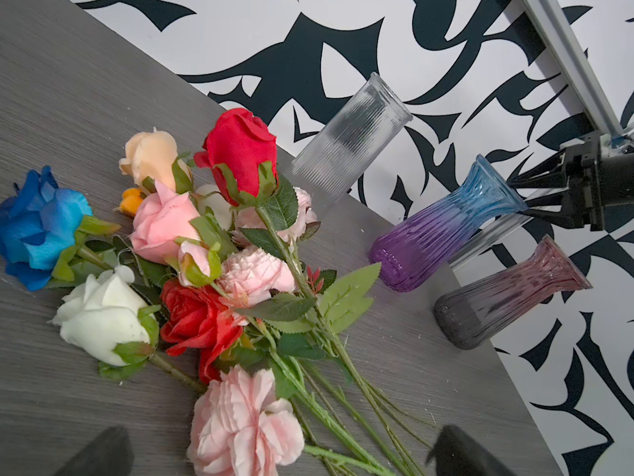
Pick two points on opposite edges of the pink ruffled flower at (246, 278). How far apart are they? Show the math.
True size ~ 5.0 cm
Edges: (222, 287), (285, 264)
Apparent size = sqrt((285 - 222)**2 + (287 - 264)**2) = 67 px
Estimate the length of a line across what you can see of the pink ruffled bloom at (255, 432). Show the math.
True size ~ 7.0 cm
Edges: (194, 467), (293, 412)
Apparent size = sqrt((293 - 194)**2 + (467 - 412)**2) = 113 px
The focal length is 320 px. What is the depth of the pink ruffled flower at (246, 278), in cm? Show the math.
Depth = focal length * true size / apparent size = 320 * 5.0 / 67 = 23.9 cm
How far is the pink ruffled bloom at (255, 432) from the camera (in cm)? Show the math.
Depth = focal length * true size / apparent size = 320 * 7.0 / 113 = 19.8 cm
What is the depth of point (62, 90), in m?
0.334
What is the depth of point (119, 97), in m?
0.390
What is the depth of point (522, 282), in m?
0.533
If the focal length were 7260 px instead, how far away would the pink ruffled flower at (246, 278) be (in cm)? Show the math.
Depth = focal length * true size / apparent size = 7260 * 5.0 / 67 = 541.8 cm
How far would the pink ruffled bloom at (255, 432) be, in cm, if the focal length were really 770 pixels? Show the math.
Depth = focal length * true size / apparent size = 770 * 7.0 / 113 = 47.7 cm
